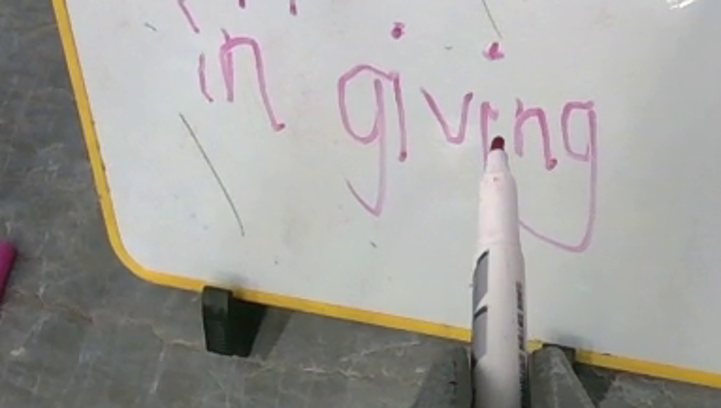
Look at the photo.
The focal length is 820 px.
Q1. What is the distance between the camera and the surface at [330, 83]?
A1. about 31.3 cm

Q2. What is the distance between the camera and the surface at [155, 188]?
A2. about 37.1 cm

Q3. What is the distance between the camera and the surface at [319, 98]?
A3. about 31.8 cm

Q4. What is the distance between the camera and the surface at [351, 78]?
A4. about 30.8 cm

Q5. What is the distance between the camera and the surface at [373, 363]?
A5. about 36.2 cm

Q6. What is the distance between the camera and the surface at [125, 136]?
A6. about 36.7 cm

